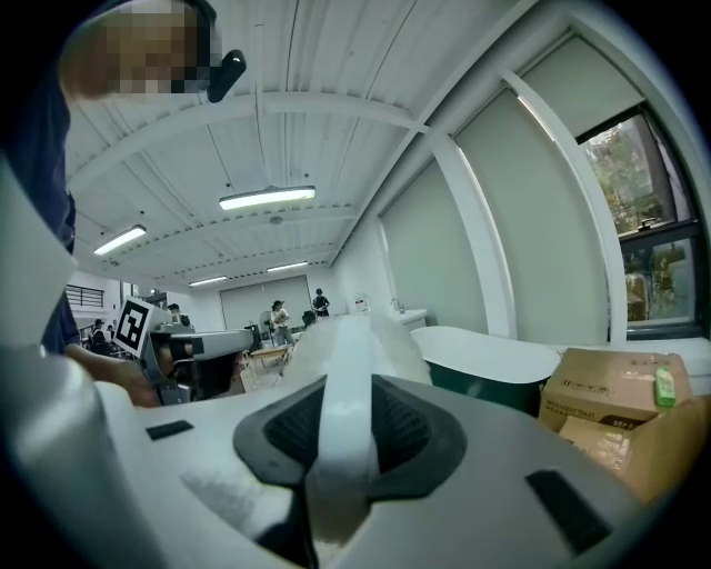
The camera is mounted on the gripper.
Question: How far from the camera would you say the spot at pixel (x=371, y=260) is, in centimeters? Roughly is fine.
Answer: ~320 cm.

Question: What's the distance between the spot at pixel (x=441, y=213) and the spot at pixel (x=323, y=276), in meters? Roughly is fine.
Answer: ~3.89 m.

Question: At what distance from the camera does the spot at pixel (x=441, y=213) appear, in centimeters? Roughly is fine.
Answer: ~170 cm.

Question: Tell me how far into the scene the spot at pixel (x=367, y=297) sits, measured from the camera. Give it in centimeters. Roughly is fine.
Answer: ~368 cm.

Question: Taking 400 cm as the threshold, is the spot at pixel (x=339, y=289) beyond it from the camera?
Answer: Yep.

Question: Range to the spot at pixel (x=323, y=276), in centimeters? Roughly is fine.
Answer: ~503 cm.

